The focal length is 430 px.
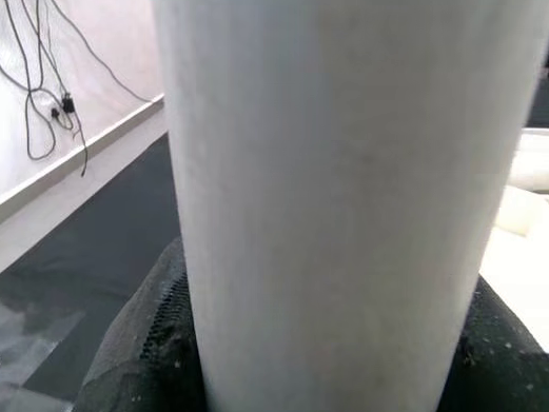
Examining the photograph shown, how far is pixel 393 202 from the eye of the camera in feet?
0.16

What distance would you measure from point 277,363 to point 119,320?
0.03 m

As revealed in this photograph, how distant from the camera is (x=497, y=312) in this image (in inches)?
2.61

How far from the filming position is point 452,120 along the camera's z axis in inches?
1.81

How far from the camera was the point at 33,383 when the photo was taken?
22.8 centimetres

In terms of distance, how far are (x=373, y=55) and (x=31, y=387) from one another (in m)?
0.26

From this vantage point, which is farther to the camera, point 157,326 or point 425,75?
point 157,326

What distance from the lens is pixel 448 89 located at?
4.4 cm

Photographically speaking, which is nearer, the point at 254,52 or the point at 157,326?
the point at 254,52

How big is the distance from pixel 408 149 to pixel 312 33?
0.02m

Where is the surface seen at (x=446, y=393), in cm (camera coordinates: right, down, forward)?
(2.4, 2.7, 6.2)

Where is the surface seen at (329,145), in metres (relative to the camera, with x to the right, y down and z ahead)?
(0.006, -0.006, 0.046)

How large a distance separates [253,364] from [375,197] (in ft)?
0.09

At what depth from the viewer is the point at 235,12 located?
4.2 cm

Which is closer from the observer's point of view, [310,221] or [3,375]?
[310,221]

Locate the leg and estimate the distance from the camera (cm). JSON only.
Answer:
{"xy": [348, 181], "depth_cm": 4.8}

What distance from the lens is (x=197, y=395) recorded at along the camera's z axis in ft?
0.20

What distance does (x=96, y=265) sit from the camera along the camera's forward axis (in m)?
0.31
